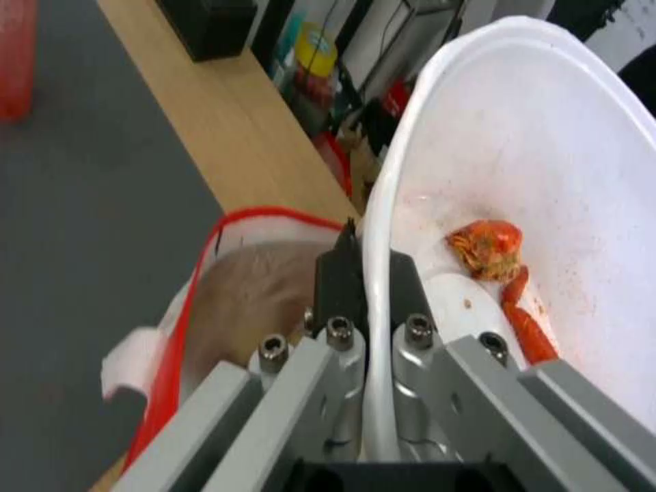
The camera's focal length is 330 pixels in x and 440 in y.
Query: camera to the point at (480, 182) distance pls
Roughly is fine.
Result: It's 21 cm away.
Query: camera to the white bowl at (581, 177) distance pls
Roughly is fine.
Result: It's 20 cm away.
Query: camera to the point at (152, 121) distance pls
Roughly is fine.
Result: It's 51 cm away.
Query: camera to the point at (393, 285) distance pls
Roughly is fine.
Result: It's 11 cm away.
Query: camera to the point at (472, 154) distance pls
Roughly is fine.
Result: It's 20 cm away.
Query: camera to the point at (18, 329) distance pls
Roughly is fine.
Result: It's 33 cm away.
